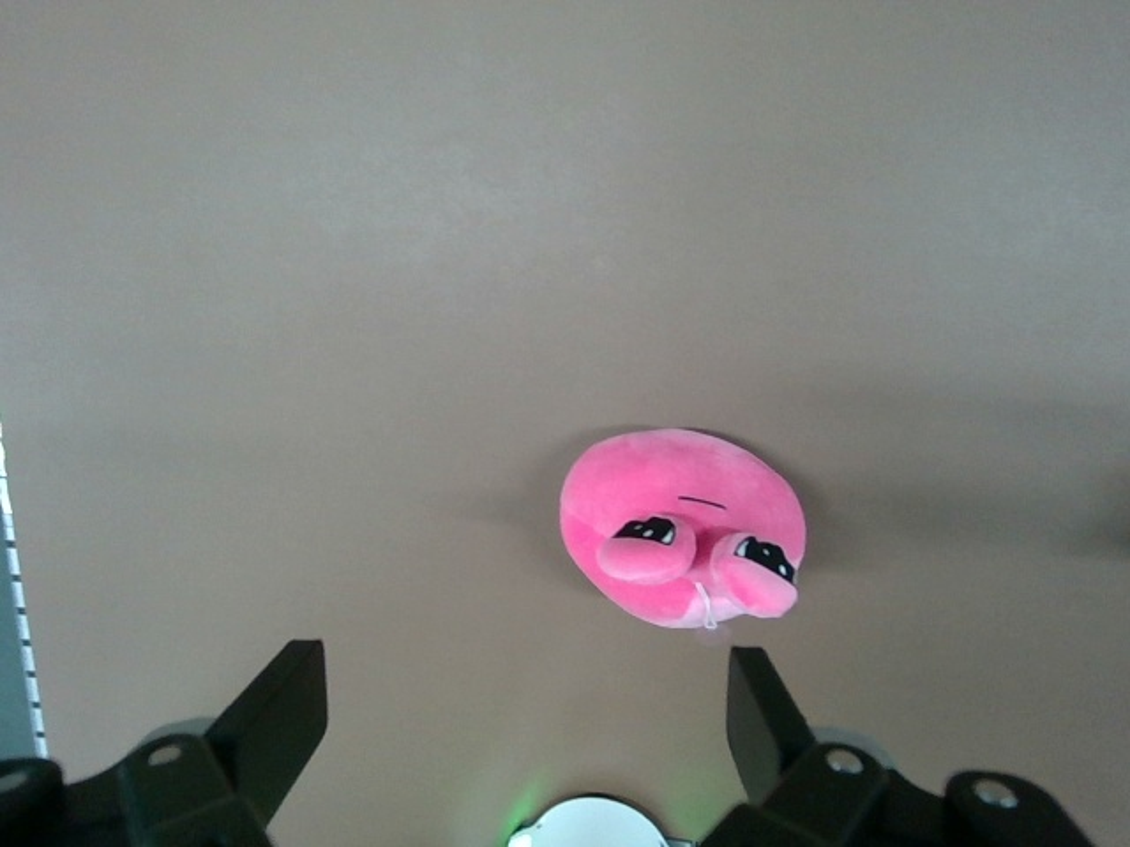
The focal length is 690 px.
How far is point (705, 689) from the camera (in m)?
0.62
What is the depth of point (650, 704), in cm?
63.7
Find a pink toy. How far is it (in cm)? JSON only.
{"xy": [680, 524], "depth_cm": 44.4}
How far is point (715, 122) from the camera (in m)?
0.52
